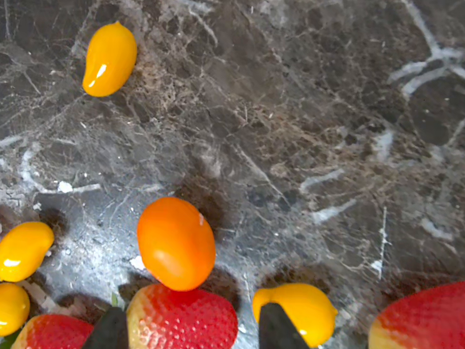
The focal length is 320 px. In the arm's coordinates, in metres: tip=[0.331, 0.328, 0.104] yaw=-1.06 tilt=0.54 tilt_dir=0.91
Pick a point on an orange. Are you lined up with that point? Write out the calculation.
Orange: pixel (173, 230)
Going straight down, the gripper lands at: (227, 238)
Offset right in the picture ≈ -0.021 m
Offset up in the picture ≈ 0.011 m
Picture right, in the arm's axes = (cos(yaw), sin(yaw)) = (cos(-1.06), sin(-1.06)) = (0.489, -0.872)
Picture up, in the arm's axes = (-sin(yaw), cos(yaw)) = (0.872, 0.489)
Move = offset right × picture right + offset up × picture up = -0.021 × (0.489, -0.872) + 0.011 × (0.872, 0.489) = (-0.001, 0.024) m
Target = tip + move = (0.331, 0.328) + (-0.001, 0.024) = (0.330, 0.352) m
Length of the move = √((-0.001)² + 0.024²) = 0.024 m
Lined up (within 0.02 m)? 0.024 ≥ 0.02, so no
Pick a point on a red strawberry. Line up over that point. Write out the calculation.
Red strawberry: pixel (437, 332)
Going straight down, the gripper lands at: (227, 238)
Offset right in the picture ≈ 0.092 m
Offset up in the picture ≈ -0.026 m
Picture right, in the arm's axes = (cos(yaw), sin(yaw)) = (cos(-1.06), sin(-1.06)) = (0.489, -0.872)
Picture up, in the arm's axes = (-sin(yaw), cos(yaw)) = (0.872, 0.489)
Move = offset right × picture right + offset up × picture up = 0.092 × (0.489, -0.872) + (-0.026) × (0.872, 0.489) = (0.022, -0.093) m
Target = tip + move = (0.331, 0.328) + (0.022, -0.093) = (0.353, 0.235) m
Length of the move = √(0.022² + (-0.093)²) = 0.096 m
Lined up before the move (within 0.02 m)? 0.096 ≥ 0.02, so no
